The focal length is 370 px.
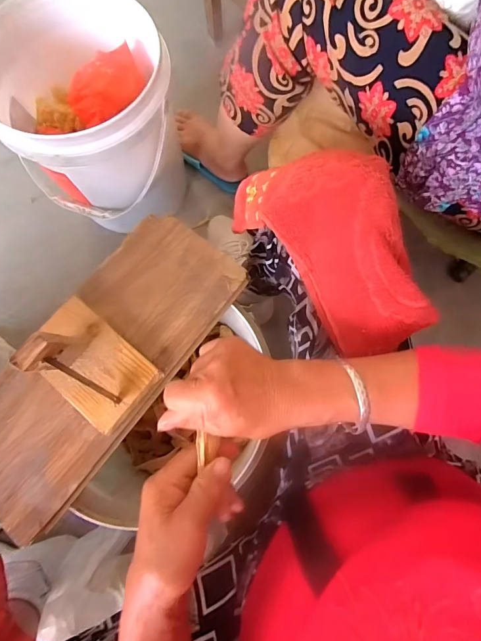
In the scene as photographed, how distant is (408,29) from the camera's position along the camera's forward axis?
391mm

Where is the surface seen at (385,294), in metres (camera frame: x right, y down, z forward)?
(0.136, -0.025, 0.341)

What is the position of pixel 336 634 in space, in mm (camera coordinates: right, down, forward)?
(69, 221, 270)

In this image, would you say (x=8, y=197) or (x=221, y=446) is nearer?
(x=221, y=446)

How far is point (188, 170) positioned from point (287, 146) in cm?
24.3

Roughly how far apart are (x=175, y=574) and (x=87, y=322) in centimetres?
28.1

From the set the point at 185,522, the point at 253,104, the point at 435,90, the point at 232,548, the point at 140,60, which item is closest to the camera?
the point at 185,522

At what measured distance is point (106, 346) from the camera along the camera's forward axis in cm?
43.0

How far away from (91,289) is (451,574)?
0.43 metres

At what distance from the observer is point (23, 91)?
2.142 ft

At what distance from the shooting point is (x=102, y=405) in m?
0.42

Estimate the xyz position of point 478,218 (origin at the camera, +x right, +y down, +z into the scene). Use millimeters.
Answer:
(317, -137, 474)

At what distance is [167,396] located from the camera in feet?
1.02

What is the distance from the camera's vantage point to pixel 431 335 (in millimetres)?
794

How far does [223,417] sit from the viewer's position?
0.955 ft

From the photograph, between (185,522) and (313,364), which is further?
(313,364)

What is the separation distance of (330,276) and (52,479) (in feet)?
1.25

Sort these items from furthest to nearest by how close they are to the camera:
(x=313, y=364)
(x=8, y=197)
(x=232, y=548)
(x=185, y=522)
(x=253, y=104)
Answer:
1. (x=8, y=197)
2. (x=253, y=104)
3. (x=232, y=548)
4. (x=313, y=364)
5. (x=185, y=522)

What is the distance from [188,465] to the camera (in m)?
0.32

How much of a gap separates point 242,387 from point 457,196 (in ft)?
1.20

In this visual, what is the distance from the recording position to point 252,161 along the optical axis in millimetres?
847

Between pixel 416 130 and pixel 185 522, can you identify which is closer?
pixel 185 522

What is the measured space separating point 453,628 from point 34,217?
3.169ft
